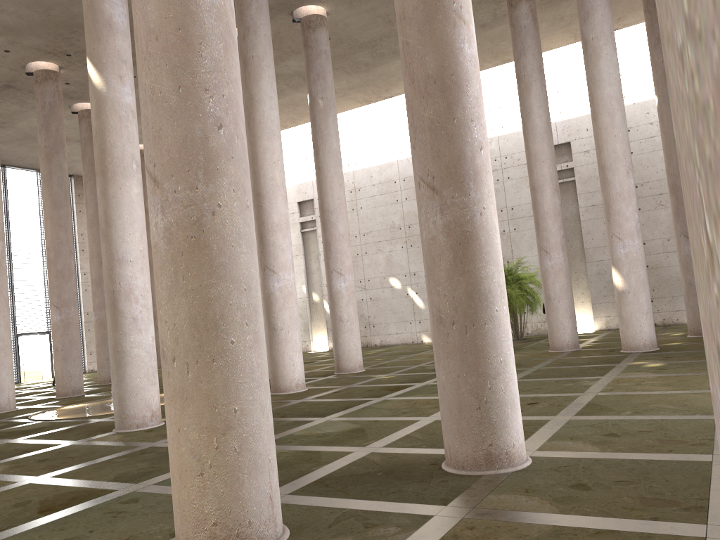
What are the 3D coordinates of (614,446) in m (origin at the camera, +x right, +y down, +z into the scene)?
(2.61, 1.81, 6.40)

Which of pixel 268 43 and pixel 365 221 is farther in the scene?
pixel 365 221

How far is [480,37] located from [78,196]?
902 inches

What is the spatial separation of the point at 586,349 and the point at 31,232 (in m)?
26.8

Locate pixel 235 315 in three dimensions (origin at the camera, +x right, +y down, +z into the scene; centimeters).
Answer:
(-91, 33, 456)

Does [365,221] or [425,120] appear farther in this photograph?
[365,221]

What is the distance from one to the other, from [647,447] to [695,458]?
1.87 ft

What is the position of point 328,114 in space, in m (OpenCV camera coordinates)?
(-0.89, -4.44, 17.76)

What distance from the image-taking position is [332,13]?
725 inches

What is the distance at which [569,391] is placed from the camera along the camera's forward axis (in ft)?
33.4

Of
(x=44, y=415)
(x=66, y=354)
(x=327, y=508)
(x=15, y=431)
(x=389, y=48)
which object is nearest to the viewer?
(x=327, y=508)

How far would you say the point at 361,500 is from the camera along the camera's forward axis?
5.44 m

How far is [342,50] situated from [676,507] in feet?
62.8

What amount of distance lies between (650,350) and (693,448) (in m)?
9.67

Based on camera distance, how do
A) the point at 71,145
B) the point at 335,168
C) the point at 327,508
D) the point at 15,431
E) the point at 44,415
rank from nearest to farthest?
the point at 327,508
the point at 15,431
the point at 44,415
the point at 335,168
the point at 71,145

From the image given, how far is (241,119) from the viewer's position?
4.90 metres

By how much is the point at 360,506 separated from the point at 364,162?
24.5 metres

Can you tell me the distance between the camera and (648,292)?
15136 mm

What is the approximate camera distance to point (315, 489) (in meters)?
5.94

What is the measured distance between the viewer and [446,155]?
6.09 metres

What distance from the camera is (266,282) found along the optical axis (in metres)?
14.2

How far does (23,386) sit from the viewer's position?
26.8 m

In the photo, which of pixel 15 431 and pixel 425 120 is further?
pixel 15 431
